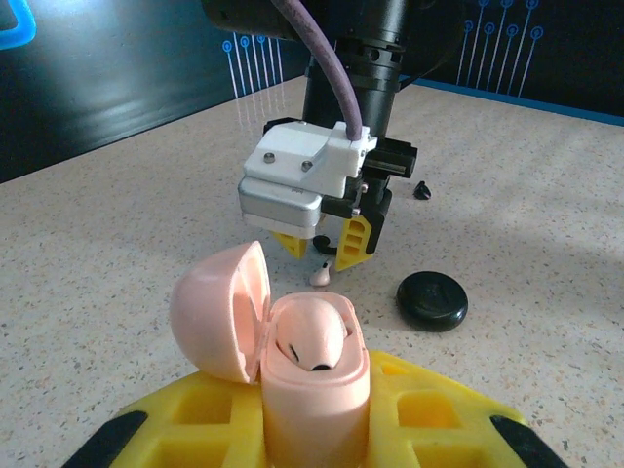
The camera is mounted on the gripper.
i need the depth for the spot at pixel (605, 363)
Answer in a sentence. Seen from the camera, the spot at pixel (605, 363) lies at a depth of 23.7 centimeters.
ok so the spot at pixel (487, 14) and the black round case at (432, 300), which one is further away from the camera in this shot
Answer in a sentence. Checking the spot at pixel (487, 14) against the black round case at (432, 300), the farther from the camera turns out to be the spot at pixel (487, 14).
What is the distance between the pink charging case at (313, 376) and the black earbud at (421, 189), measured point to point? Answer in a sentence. The 3D distance between the pink charging case at (313, 376) and the black earbud at (421, 189) comes to 35.4 centimeters.
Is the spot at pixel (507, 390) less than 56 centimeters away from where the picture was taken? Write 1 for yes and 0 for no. 1
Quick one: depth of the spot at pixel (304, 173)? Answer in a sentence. In this image, the depth of the spot at pixel (304, 173) is roughly 18.1 centimeters.
